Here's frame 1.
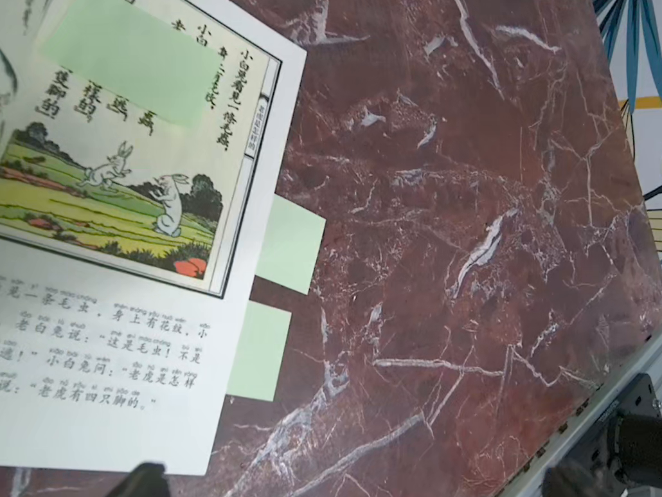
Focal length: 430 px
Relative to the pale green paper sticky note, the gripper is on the right.
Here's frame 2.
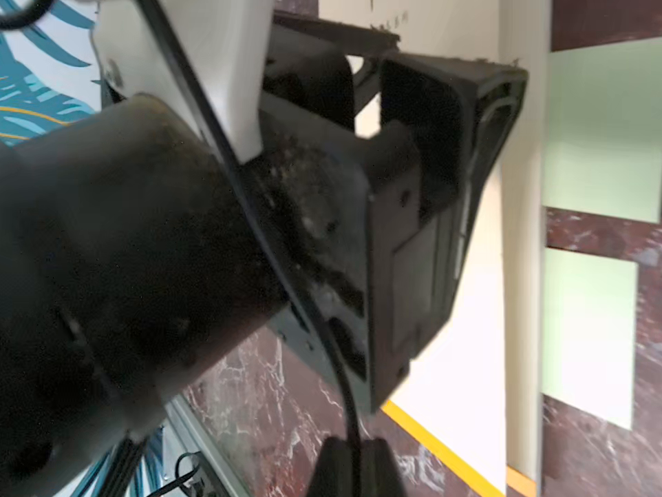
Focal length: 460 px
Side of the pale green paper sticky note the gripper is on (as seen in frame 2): left
